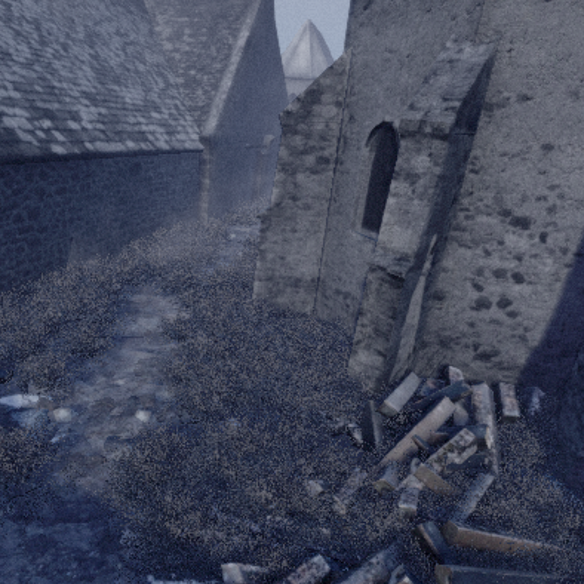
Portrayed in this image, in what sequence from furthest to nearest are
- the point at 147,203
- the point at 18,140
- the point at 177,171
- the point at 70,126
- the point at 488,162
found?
the point at 177,171
the point at 147,203
the point at 70,126
the point at 18,140
the point at 488,162

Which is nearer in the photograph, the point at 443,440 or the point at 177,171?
the point at 443,440

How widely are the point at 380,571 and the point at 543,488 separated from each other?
2.63 meters

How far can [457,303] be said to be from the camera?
7725mm

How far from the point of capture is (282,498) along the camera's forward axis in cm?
460

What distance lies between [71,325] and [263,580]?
240 inches

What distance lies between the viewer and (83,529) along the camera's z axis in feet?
14.3

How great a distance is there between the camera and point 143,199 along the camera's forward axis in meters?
14.1

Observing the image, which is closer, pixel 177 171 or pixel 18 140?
pixel 18 140

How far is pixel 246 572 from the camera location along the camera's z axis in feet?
12.3

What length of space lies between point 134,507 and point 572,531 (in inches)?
176

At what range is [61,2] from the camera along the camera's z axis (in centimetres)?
1499

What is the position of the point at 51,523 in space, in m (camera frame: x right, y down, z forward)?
(-2.42, 2.32, 4.38)

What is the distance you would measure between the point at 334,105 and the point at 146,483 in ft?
24.5

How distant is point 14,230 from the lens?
30.5 ft

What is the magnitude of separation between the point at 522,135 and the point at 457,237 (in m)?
1.54

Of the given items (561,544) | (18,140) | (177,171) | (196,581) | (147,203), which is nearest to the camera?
(196,581)

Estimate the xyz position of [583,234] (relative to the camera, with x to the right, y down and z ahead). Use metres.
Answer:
(4.06, -0.75, 7.08)

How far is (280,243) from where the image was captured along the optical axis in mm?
10069

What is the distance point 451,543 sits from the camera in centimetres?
431

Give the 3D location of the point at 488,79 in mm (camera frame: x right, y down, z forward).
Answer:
(2553, -2751, 6781)

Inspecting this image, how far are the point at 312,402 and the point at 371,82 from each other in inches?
222

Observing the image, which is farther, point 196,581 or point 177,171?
point 177,171
